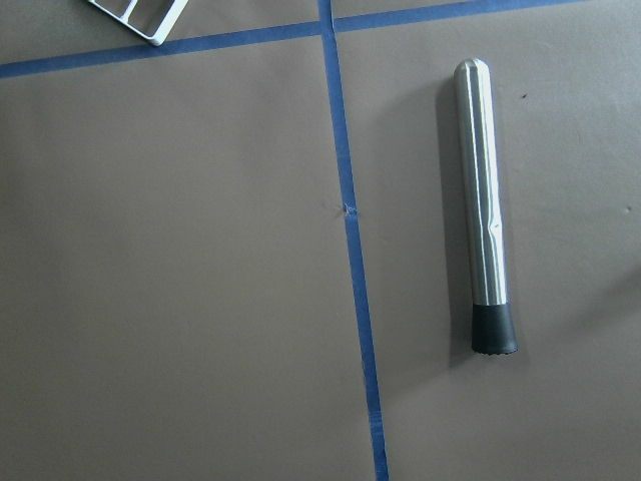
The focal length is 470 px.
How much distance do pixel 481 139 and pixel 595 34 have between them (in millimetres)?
117

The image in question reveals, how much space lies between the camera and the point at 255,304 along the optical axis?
1.156 feet

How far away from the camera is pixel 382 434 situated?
1.184ft

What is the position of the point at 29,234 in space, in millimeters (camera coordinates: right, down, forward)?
(-218, -6, 348)

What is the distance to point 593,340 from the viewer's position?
35.4 cm

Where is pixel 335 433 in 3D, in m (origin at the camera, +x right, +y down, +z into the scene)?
(0.011, 0.147, 0.361)

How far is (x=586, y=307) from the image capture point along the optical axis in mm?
352

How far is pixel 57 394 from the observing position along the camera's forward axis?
35.8 cm

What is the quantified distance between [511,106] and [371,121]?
10.3 cm

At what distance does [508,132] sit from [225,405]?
0.295 m

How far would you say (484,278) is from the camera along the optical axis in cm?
33.2

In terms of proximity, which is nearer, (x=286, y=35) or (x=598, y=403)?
(x=286, y=35)

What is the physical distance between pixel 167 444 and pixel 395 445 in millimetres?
176

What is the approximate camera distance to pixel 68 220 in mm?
347

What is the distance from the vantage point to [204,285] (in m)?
0.351

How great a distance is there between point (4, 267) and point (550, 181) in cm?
41.4

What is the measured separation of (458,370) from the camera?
14.04 inches

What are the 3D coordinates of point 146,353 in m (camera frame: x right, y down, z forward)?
(-0.133, 0.084, 0.355)

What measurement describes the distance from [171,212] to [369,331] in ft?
0.567
